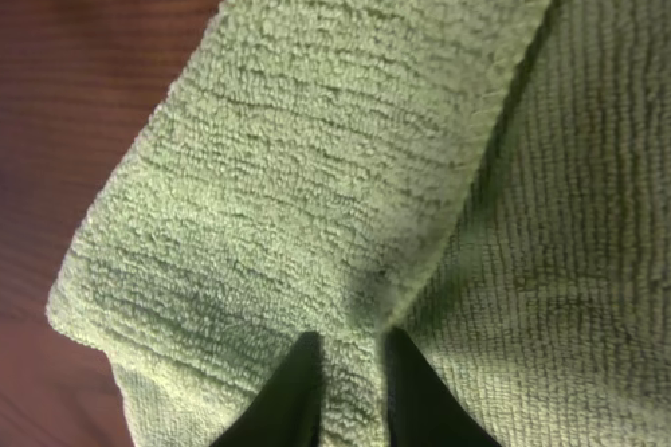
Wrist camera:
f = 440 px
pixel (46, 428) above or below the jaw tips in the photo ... below
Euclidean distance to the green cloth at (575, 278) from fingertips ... 4.9 cm
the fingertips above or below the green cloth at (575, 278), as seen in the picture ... below
